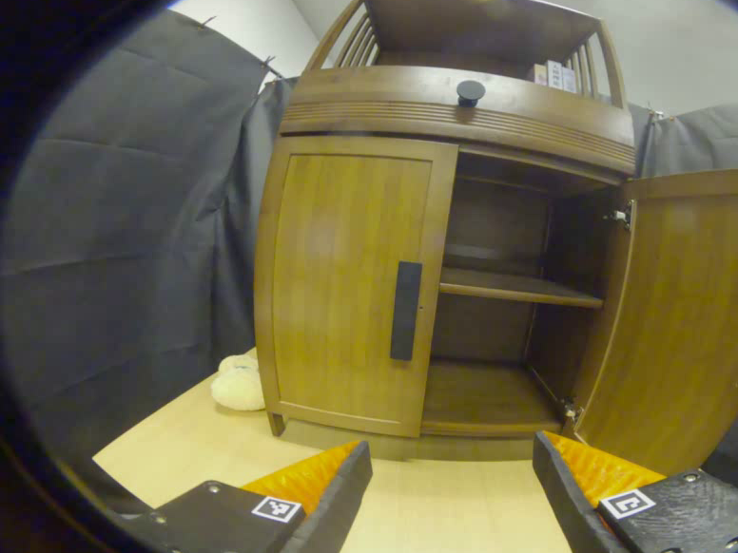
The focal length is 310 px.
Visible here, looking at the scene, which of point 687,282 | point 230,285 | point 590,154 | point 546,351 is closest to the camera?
point 687,282

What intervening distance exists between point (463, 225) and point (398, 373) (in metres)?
0.52

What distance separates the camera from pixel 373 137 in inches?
15.71

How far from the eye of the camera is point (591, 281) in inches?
19.23

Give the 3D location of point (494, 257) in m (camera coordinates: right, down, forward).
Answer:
(0.348, -0.062, 0.798)

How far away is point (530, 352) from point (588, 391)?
1.178 ft

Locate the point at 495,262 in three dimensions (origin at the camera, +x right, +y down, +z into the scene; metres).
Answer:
(0.354, -0.047, 0.799)

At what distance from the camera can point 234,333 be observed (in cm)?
125.5

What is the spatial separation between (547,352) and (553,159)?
0.54m

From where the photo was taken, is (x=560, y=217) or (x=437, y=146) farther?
(x=560, y=217)

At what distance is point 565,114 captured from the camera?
0.37 meters

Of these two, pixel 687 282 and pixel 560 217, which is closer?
pixel 687 282

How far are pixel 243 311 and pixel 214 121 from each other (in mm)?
995

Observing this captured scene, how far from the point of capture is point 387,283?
426 mm

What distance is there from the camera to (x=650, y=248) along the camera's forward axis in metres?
0.31

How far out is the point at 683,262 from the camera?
9.21 inches

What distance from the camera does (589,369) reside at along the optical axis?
438mm
